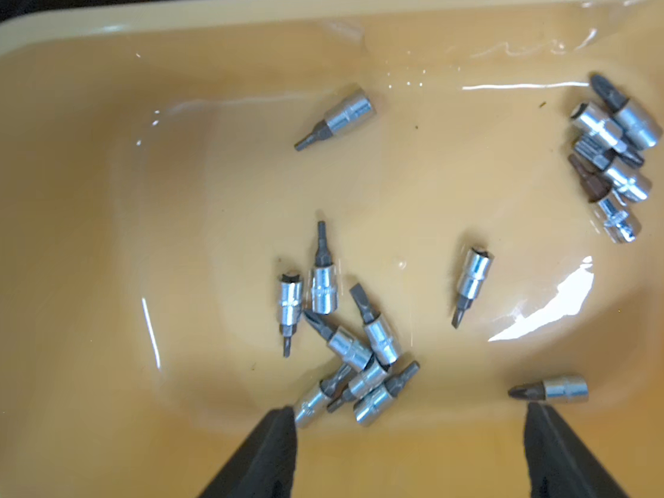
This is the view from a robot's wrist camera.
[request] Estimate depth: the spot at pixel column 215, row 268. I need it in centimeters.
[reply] 18.1 cm.
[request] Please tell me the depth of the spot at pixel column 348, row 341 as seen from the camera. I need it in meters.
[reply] 0.173 m.
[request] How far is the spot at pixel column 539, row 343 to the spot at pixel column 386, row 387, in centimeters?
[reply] 6.8 cm.
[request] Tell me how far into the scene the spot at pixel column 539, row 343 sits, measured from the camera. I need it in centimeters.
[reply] 16.5 cm.
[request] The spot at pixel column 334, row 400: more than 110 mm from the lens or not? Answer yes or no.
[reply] Yes.
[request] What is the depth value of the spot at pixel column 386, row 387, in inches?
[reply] 6.9 in.
